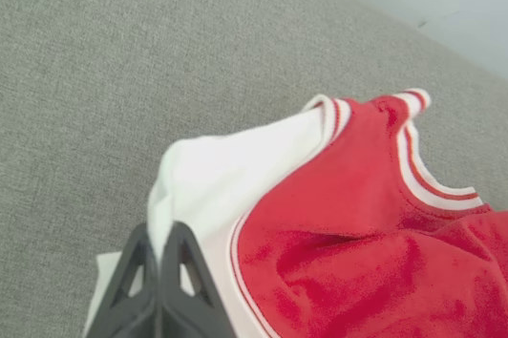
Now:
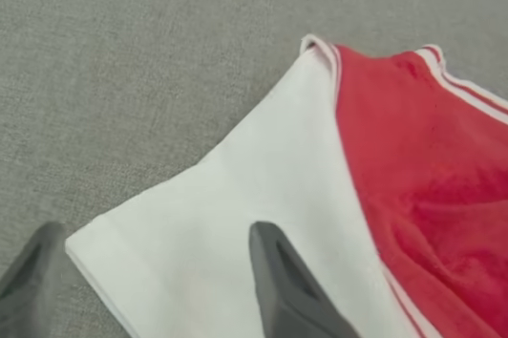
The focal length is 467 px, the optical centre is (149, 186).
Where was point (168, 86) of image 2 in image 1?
[50, 157]
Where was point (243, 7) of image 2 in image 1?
[127, 64]
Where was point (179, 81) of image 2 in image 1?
[60, 151]
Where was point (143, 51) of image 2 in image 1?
[29, 116]
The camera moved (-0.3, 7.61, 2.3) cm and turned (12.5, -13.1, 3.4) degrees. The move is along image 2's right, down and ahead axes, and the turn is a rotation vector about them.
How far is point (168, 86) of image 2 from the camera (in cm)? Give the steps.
Same point in image 1: (50, 157)
Lens distortion: small
Without the rotation = (50, 157) rotated by (-12.5, 13.1, -3.4) degrees = (160, 262)
Shift in y = 262 - 86 = 176 px
Pixels from centre = 262 - 186 = 76 px
Depth = (focal length × move down - pixels from centre × move ahead) / shift = (467 × 7.61 - 76 × 2.3) / 176 = (3553.87 - 174.8) / 176 = 3379.07 / 176 = 19.2 cm
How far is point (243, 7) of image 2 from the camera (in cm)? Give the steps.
Same point in image 1: (127, 64)
Lens distortion: small
Without the rotation = (127, 64) rotated by (-12.5, 13.1, -3.4) degrees = (230, 166)
Shift in y = 166 - 7 = 159 px
Pixels from centre = 166 - 186 = -20 px
Depth = (focal length × move down - pixels from centre × move ahead) / shift = (467 × 7.61 - (-20) × 2.3) / 159 = (3553.87 - (-46)) / 159 = 3599.87 / 159 = 22.6 cm
